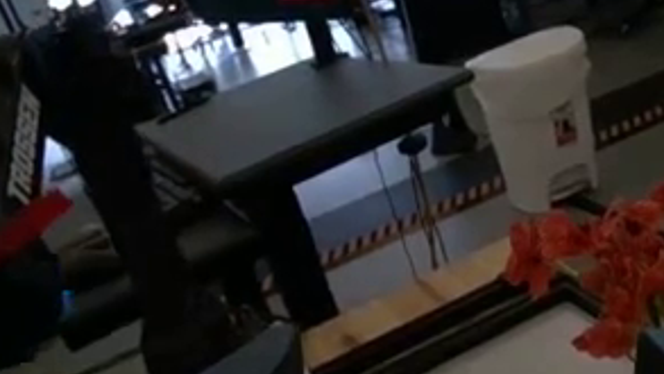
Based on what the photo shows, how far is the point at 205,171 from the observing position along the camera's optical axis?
43.42 inches

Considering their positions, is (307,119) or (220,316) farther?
(307,119)

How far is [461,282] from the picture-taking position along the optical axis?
0.873 metres

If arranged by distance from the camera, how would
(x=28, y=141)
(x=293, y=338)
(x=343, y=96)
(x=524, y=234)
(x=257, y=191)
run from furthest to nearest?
(x=343, y=96)
(x=257, y=191)
(x=28, y=141)
(x=524, y=234)
(x=293, y=338)

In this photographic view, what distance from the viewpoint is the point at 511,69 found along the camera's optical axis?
2.513m

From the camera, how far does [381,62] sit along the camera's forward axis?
1.407m

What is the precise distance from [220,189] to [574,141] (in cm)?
190.8

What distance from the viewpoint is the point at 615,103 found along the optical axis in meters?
3.401

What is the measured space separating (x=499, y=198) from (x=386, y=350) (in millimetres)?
2185

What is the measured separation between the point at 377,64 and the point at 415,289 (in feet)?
2.036

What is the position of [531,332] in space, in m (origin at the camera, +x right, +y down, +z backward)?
(0.208, 0.151, -0.745)

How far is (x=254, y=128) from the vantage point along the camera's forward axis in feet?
4.067

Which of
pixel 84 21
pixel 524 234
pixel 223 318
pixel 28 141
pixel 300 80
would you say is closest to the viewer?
pixel 524 234

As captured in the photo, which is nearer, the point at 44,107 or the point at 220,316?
the point at 44,107

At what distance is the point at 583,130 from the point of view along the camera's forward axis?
265.5 centimetres

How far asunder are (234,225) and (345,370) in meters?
0.371

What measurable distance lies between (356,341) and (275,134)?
0.444m

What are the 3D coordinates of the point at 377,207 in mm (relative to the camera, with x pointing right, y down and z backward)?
(198, 88, -3136)

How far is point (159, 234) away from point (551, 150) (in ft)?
7.289

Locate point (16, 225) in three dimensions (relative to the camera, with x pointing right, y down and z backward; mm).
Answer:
(-161, 20, -397)

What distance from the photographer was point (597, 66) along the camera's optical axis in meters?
3.955

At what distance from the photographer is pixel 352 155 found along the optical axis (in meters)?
1.103

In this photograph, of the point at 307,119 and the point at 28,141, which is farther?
the point at 307,119
